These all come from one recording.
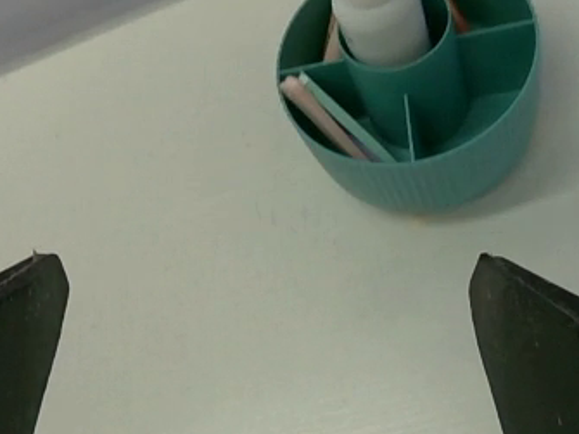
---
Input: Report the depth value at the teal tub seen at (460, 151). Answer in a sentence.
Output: The teal tub seen at (460, 151) has a depth from the camera of 348 millimetres.
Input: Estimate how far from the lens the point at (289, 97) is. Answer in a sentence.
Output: Looking through the camera, the point at (289, 97) is about 393 millimetres away.
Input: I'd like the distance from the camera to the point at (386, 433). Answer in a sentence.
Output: From the viewpoint of this photo, the point at (386, 433) is 398 millimetres away.
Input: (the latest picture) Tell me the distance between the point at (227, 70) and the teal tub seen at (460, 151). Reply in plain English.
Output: Straight-line distance, the point at (227, 70) to the teal tub seen at (460, 151): 244 millimetres.
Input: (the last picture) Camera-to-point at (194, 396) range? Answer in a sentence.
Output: The estimated depth of the point at (194, 396) from the camera is 442 millimetres.
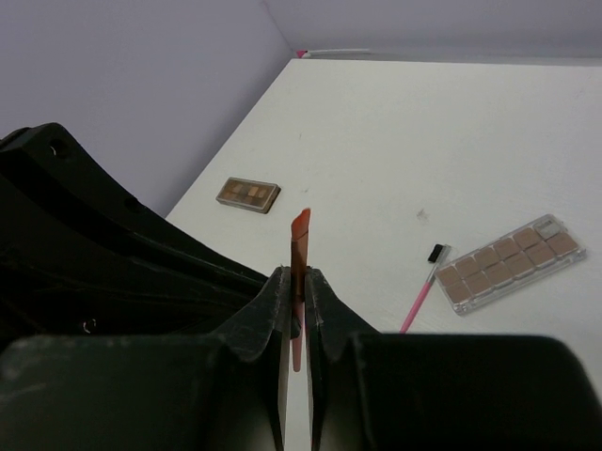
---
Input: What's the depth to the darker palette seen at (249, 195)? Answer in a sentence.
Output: Along the camera's viewing axis, the darker palette seen at (249, 195) is 630 millimetres out.
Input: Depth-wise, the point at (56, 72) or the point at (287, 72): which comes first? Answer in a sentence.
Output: The nearer to the camera, of the point at (56, 72) and the point at (287, 72), is the point at (56, 72).
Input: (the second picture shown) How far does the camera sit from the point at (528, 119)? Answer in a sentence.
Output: The camera's distance to the point at (528, 119) comes out to 444 millimetres.
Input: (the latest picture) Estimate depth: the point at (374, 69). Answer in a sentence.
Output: Looking through the camera, the point at (374, 69) is about 652 millimetres away.
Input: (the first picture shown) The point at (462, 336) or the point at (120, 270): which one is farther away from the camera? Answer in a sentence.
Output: Seen from the camera, of the point at (462, 336) and the point at (120, 270) the further one is the point at (120, 270).
